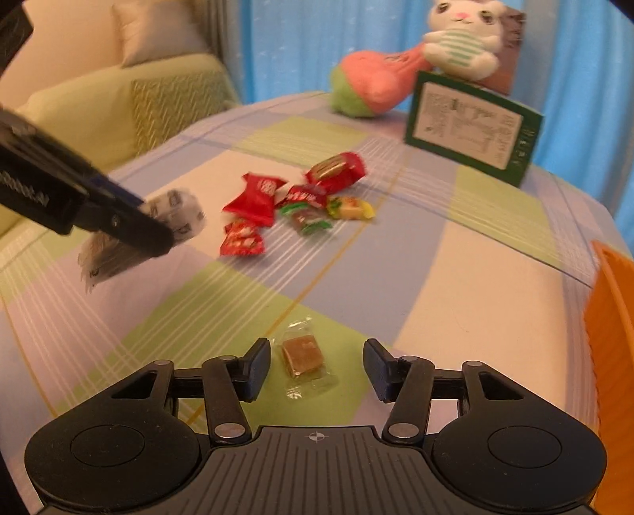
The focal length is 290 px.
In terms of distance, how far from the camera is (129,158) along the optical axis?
104.7cm

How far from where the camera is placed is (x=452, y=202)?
310mm

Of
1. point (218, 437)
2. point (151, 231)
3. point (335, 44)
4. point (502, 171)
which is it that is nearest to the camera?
point (218, 437)

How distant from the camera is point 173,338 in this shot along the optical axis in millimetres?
172

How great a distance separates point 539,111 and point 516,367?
0.622 metres

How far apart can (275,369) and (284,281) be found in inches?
2.68

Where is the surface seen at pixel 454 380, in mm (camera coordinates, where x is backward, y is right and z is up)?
(-81, 43, -33)

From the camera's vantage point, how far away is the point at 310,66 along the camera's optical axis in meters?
0.922

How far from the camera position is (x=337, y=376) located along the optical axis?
16.4 cm

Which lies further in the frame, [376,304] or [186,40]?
[186,40]

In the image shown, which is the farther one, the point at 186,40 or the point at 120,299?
the point at 186,40

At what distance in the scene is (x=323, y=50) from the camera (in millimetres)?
835

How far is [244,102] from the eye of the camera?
126.8 centimetres

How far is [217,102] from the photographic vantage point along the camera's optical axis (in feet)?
3.481

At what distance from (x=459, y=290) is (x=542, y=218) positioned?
23.8 cm

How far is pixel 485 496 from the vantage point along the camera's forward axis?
34 millimetres

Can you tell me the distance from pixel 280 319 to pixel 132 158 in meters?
1.284

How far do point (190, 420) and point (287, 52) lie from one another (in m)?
1.272

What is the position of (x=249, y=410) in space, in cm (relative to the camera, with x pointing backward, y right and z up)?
(-14.6, -3.5, -7.3)

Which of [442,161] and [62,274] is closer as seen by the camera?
[62,274]

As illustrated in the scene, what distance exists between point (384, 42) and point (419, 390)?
91.4 centimetres

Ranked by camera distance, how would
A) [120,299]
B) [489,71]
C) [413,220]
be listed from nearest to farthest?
[120,299] < [413,220] < [489,71]

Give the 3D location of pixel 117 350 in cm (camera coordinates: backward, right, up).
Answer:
(-15.9, -12.9, -5.0)
